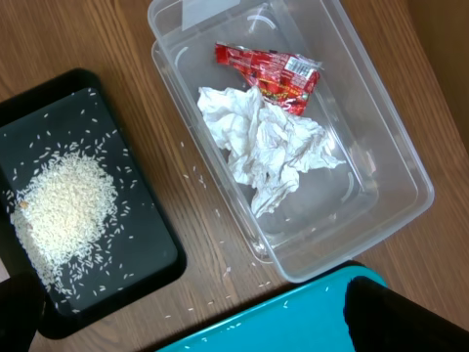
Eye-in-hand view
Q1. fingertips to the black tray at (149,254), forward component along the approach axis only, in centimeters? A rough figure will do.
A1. 25 centimeters.

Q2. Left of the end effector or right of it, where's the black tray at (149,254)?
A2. Left.

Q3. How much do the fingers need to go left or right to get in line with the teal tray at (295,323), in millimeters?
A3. 131 millimeters right.

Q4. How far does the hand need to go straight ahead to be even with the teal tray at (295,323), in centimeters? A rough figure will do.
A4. 22 centimeters.

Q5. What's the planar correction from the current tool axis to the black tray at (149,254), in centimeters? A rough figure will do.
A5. 6 centimeters left; 19 centimeters down.

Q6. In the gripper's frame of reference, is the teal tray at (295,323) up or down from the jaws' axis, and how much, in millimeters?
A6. 283 millimeters down.

